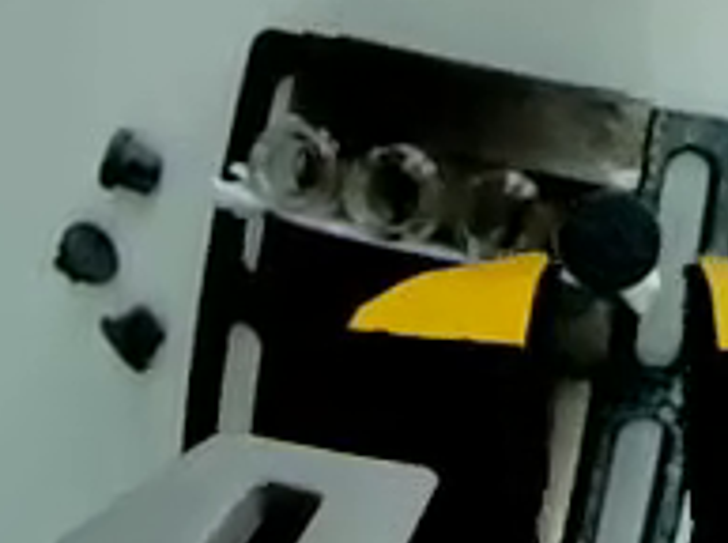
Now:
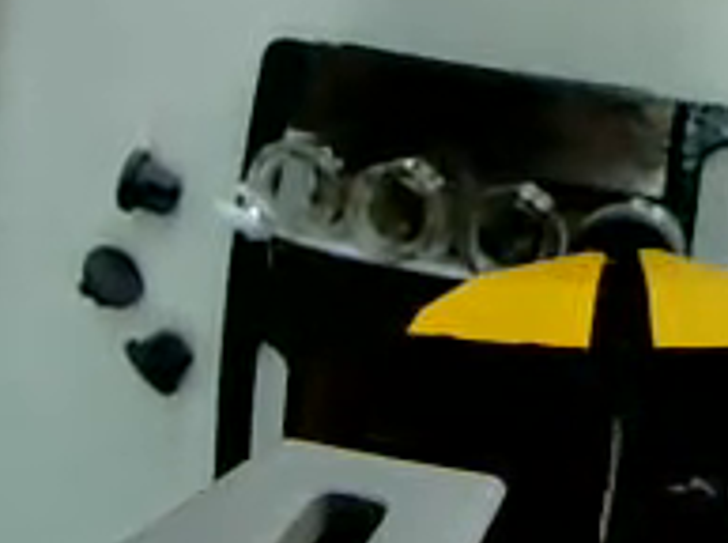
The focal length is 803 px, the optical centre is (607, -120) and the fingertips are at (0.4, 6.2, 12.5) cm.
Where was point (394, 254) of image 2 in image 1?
[386, 235]
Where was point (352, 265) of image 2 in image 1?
[349, 245]
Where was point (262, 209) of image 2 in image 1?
[259, 187]
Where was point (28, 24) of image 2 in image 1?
[10, 1]
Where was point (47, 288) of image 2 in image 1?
[16, 263]
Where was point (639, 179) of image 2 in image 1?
[616, 174]
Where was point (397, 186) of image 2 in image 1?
[393, 170]
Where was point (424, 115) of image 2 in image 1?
[405, 107]
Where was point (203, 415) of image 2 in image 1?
[172, 395]
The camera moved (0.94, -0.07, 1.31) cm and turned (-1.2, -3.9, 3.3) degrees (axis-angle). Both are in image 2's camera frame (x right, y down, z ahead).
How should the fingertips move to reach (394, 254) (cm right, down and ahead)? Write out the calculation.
Match in image 1: (386, 235)
Lens distortion: large, but it has little effect on this depth
With the camera's turn undone = (386, 235) rotated by (1.2, 3.9, -3.3) degrees = (465, 220)
Shift in x = 465 − 394 = 71 px
Pixels from centre = 465 − 607 = -142 px
Depth = (focal length × move right − pixels from centre × move ahead) / shift = (803 × 0.94 − (-142) × 1.31) / 71 = (754.82 − (-186.02)) / 71 = 940.84 / 71 = 13.3 cm
Right of the camera ≈ -3.9 cm
Down from the camera ≈ 6.9 cm
From the fingertips = (right, down, depth) − fingertips = (-3.9, 6.9, 13.3) − (0.4, 6.2, 12.5) = (-4.3, 0.7, 0.8) cm
Between the fingers? maybe
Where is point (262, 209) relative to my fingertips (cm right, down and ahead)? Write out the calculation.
Match in image 1: (259, 187)
Lens distortion: large, but it has little effect on this depth
With the camera's turn undone = (259, 187) rotated by (1.2, 3.9, -3.3) degrees = (341, 178)
Shift in x = 341 − 262 = 79 px
Pixels from centre = 341 − 607 = -266 px
Depth = (focal length × move right − pixels from centre × move ahead) / shift = (803 × 0.94 − (-266) × 1.31) / 79 = (754.82 − (-348.46)) / 79 = 1103.28 / 79 = 14.0 cm
Right of the camera ≈ -6.8 cm
Down from the camera ≈ 6.5 cm
From the fingertips = (right, down, depth) − fingertips = (-6.8, 6.5, 14.0) − (0.4, 6.2, 12.5) = (-7.2, 0.3, 1.5) cm
Between the fingers? no
